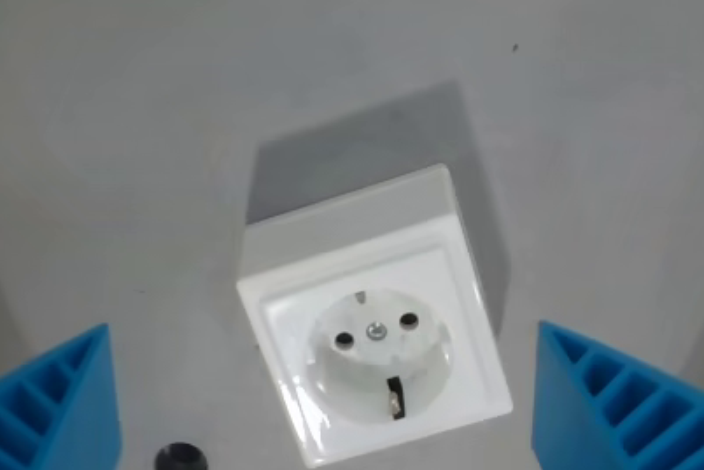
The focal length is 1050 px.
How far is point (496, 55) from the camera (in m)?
0.299
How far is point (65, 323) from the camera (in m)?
0.336
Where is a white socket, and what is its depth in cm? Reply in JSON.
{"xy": [359, 291], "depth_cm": 27.9}
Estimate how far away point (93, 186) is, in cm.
31.7
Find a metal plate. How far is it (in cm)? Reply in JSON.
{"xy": [659, 74], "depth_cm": 30.1}
